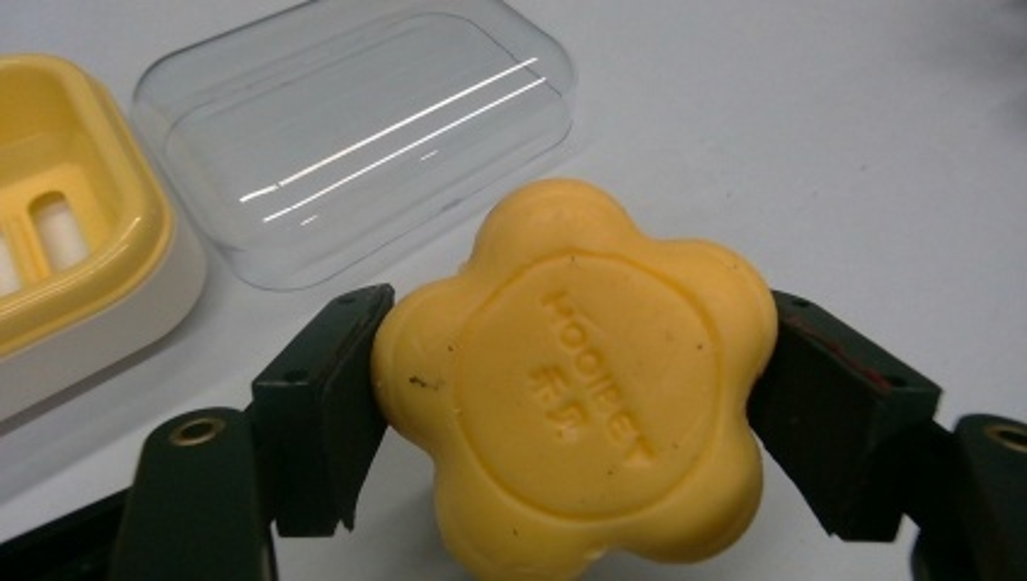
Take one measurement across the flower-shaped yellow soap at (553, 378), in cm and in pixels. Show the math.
Physical size ≈ 5.8 cm
Endpoints: (376, 378), (754, 378)
Apparent size = 754 - 376 = 378 px
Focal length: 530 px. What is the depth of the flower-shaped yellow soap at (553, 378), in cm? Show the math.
Depth = focal length · physical size / apparent size = 530 · 5.8 / 378 = 8.1 cm
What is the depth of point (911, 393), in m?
0.072
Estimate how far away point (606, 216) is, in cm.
8.0
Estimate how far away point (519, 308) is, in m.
0.076
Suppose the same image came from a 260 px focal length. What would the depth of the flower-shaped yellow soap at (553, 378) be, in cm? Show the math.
Depth = focal length · physical size / apparent size = 260 · 5.8 / 378 = 4.0 cm
